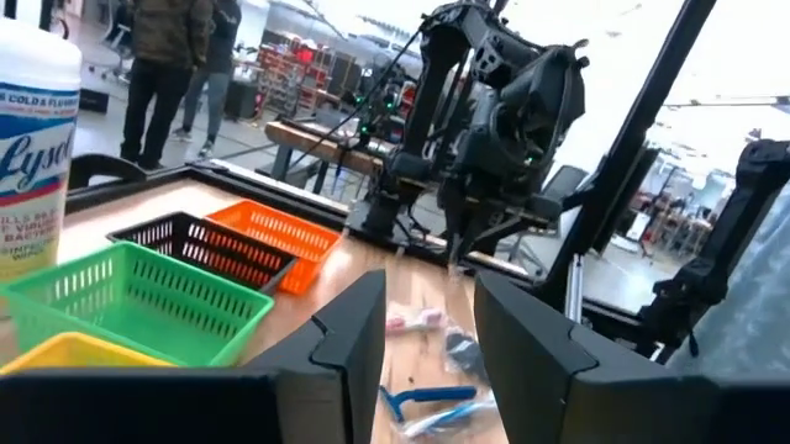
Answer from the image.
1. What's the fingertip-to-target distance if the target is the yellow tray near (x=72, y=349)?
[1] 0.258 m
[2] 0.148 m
[1] 0.258 m
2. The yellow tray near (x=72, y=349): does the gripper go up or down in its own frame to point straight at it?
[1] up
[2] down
[2] down
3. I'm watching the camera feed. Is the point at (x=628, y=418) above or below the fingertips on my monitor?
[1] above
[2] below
[2] below
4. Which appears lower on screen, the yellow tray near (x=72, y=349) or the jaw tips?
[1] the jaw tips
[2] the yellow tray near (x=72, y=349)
[2] the yellow tray near (x=72, y=349)
